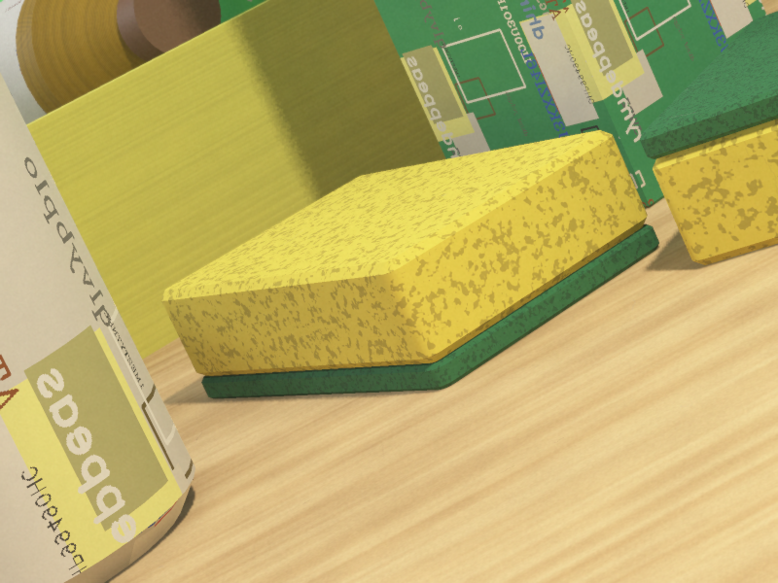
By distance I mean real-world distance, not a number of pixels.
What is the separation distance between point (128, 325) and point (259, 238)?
0.095m

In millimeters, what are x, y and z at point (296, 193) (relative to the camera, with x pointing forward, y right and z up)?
(705, -28, 30)

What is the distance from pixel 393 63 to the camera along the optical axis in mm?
727

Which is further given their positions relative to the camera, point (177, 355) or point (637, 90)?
point (177, 355)

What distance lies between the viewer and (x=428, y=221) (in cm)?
51.6

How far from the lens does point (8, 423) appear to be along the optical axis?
0.458 m

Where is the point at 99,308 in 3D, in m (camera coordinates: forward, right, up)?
(0.482, -0.060, -0.004)

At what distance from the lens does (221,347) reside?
0.567 m

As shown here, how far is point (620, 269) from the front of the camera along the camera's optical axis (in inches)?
20.64

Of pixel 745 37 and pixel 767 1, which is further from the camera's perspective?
pixel 767 1

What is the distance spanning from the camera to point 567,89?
57.3 cm

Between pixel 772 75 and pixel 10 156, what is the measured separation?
160mm

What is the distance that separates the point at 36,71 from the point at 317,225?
0.680 ft

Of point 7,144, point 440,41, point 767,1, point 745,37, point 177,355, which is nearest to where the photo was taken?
point 7,144

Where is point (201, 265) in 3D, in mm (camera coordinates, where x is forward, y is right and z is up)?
(687, -55, 8)

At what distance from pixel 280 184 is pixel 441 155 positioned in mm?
60

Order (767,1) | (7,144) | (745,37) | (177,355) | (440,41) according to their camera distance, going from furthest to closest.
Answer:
(767,1)
(177,355)
(440,41)
(745,37)
(7,144)

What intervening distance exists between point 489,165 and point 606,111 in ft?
0.129

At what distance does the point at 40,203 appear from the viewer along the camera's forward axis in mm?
474

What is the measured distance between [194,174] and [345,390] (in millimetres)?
174

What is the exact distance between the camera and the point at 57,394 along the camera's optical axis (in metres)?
0.464

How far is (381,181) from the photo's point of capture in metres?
0.591

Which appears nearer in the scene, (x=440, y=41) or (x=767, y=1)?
(x=440, y=41)
